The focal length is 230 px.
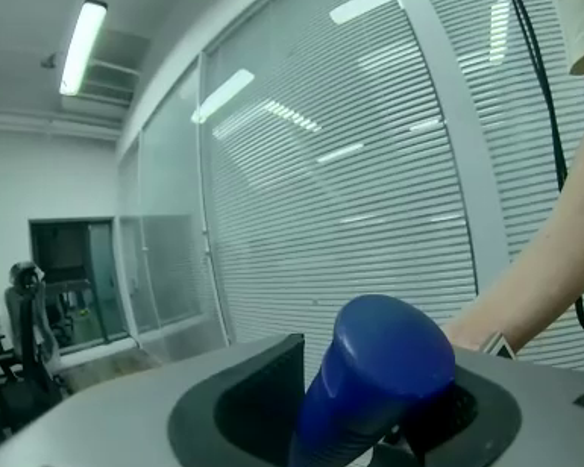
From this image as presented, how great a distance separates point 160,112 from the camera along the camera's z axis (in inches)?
71.61

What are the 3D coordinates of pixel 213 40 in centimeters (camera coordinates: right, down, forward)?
(-56.7, -122.6, 122.1)

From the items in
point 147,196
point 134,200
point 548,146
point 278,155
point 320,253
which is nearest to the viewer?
point 548,146

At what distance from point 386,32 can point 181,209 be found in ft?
4.857

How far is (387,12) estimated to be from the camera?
55.6 centimetres

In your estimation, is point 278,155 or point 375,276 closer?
point 375,276

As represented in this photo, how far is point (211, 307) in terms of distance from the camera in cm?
133.9

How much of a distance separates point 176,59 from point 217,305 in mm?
1927

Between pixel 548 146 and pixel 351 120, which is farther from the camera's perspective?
pixel 351 120

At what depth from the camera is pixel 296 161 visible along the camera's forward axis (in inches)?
33.60

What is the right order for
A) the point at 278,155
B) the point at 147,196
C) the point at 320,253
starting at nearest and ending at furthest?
the point at 320,253 < the point at 278,155 < the point at 147,196

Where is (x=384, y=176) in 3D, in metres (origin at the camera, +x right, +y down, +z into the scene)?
(0.274, -0.172, 0.638)

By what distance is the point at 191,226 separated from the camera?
140.9 centimetres

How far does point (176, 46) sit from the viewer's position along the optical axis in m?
1.630

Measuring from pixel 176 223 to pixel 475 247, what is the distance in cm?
166.9

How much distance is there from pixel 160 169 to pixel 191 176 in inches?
24.51

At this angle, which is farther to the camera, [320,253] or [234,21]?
[234,21]

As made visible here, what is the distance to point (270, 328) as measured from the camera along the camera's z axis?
103.2 cm

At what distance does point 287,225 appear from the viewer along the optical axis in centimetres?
90.6

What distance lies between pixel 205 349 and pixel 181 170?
3.927 feet

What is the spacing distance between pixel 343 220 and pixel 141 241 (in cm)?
221.8

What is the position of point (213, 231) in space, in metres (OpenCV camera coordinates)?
(-0.430, -0.010, 1.261)

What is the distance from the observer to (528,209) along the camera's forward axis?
0.390 meters
